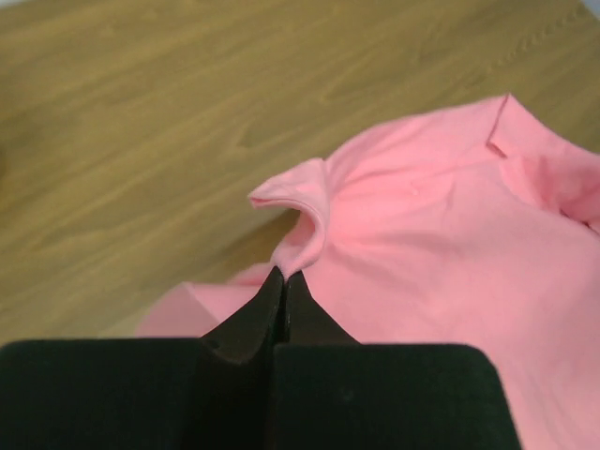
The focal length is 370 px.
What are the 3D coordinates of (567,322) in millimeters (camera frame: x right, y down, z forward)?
(255, 89, 350)

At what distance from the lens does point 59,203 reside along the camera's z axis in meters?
0.302

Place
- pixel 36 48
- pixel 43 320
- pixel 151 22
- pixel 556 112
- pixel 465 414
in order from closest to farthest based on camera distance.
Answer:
1. pixel 465 414
2. pixel 43 320
3. pixel 36 48
4. pixel 151 22
5. pixel 556 112

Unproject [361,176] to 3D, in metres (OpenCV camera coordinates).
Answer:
(0.055, -0.051, 0.347)

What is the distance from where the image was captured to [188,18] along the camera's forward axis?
0.382m

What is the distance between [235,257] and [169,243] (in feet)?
0.188

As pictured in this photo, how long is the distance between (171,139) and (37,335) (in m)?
0.192

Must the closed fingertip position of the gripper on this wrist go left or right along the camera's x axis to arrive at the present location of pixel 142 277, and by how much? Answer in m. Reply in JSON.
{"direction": "left", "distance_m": 0.125}

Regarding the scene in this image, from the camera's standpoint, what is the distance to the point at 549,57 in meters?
0.477

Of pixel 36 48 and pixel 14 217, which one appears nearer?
pixel 14 217

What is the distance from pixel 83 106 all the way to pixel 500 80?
46.3cm

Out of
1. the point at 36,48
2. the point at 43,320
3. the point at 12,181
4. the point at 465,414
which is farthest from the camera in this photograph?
the point at 36,48

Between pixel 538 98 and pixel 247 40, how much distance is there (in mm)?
360

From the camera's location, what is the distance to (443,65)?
0.435 meters

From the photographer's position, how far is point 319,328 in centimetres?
8.4

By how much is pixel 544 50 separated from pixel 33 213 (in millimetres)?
612

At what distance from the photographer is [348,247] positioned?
0.335 metres

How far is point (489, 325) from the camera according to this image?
13.38 inches

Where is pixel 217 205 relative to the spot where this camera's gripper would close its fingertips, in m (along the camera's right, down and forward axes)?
(-0.071, -0.038, 0.180)

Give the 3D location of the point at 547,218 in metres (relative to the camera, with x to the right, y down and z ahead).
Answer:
(0.254, -0.012, 0.378)

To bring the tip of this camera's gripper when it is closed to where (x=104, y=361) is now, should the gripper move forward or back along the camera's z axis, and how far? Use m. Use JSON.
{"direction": "back", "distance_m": 0.117}

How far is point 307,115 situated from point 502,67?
0.273 meters

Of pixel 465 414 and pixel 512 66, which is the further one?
pixel 512 66

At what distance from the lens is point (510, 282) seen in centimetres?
35.2

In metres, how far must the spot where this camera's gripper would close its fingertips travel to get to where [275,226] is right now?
0.187

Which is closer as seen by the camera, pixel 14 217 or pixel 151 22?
pixel 14 217

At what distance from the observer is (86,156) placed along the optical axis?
1.045ft
